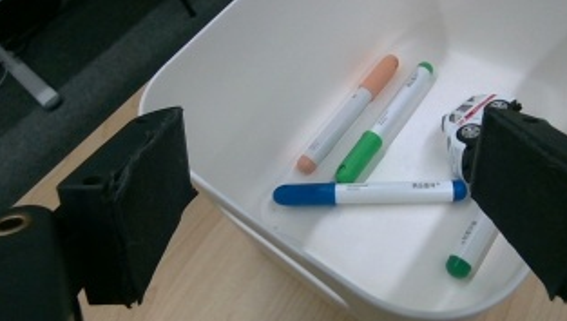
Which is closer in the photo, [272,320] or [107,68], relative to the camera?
[272,320]

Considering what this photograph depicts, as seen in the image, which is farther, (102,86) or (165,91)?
(102,86)

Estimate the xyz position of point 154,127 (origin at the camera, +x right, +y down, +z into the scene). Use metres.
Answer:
(-0.029, -0.007, 0.090)

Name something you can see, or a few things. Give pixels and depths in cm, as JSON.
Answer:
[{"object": "white bin", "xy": [303, 28], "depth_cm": 27.2}, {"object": "green-capped marker", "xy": [470, 249], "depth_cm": 24.6}, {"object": "toy car", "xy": [470, 120], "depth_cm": 25.3}]

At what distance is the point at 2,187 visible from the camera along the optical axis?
4.614 feet

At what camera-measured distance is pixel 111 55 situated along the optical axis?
167.0 centimetres

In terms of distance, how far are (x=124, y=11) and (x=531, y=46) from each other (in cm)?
189.8

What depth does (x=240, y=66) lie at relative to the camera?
24.2 centimetres

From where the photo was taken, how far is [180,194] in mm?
98

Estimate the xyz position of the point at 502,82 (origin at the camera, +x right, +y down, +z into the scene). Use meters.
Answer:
(0.180, -0.064, 0.308)

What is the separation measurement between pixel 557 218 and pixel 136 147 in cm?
8.5

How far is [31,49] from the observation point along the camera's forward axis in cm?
184.5

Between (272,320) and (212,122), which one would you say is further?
(272,320)

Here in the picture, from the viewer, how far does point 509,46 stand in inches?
11.72

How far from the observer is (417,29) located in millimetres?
339

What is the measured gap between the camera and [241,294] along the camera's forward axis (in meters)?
0.282

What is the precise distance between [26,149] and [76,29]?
2.199ft

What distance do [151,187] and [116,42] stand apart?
1.836 meters
